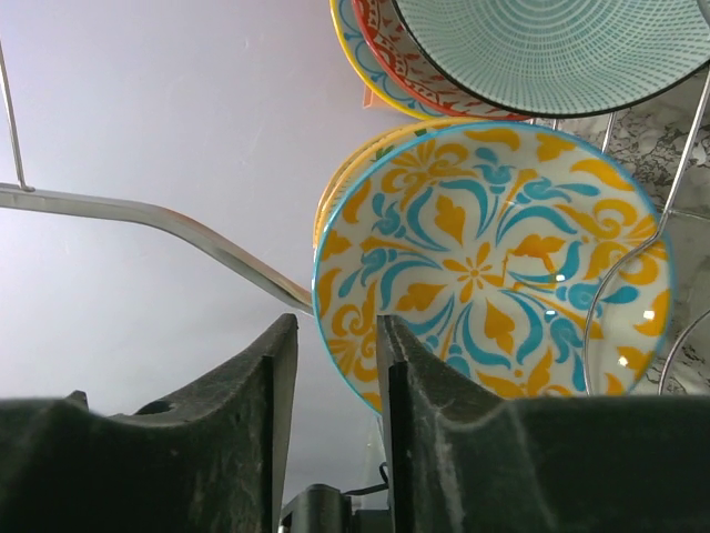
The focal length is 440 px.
Prompt: How much more distant than the pale teal bowl at [555, 49] is the surface at [468, 295]?
Response: 2.9 cm

Prompt: How much more distant than the surface at [681, 413] is the surface at [517, 232]?
Response: 14.5 cm

Prompt: How much more distant than the surface at [316, 494] is the surface at [312, 401]?
Response: 27.4 cm

Prompt: How much more distant than the red-patterned bowl at [388, 44] is the surface at [660, 141]?
Response: 2.7 cm

Prompt: How far is the yellow-and-blue floral bowl at [487, 267] from me, looking through this camera?
Response: 18.7 cm

Prompt: The surface at [520, 199] is how far from the camera?
Response: 17.2 cm

Prompt: Length of the straight line joining the yellow-and-blue floral bowl at [487, 267] and the red-patterned bowl at [388, 44]?
Response: 9.8 cm

Prompt: How long would a straight line from the pale teal bowl at [555, 49] to the surface at [520, 199] be?
Response: 5.6 cm

